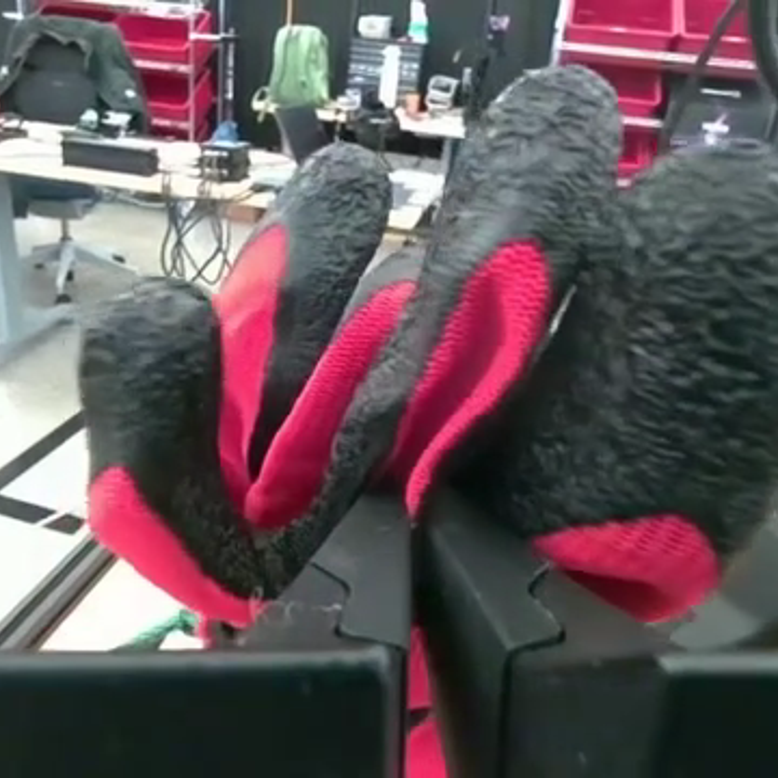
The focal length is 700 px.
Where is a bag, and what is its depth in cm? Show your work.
Pixel: (301, 76)
Edge pixels: (273, 66), (329, 66)
Size in the image = 329 − 273 = 56 px
Actual size ≈ 27.6 cm
Distance from the camera = focal length × actual size / size in the image = 700 × 27.6 / 56 = 345.0 cm
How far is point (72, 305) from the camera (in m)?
3.01
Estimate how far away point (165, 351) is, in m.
0.10
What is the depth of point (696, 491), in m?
0.09
